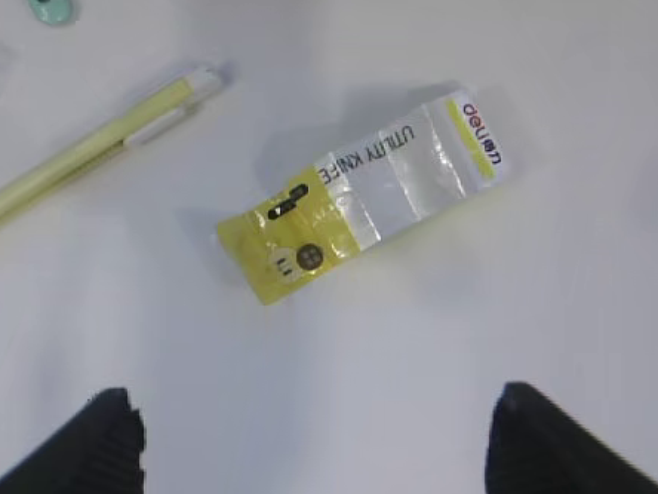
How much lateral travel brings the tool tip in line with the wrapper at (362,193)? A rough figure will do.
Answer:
Measured left/right from the fingertips, the wrapper at (362,193) sits 2 cm right.
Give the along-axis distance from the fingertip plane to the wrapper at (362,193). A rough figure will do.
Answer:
Measured along the approach axis, the fingertips are short of the wrapper at (362,193) by 16 cm.
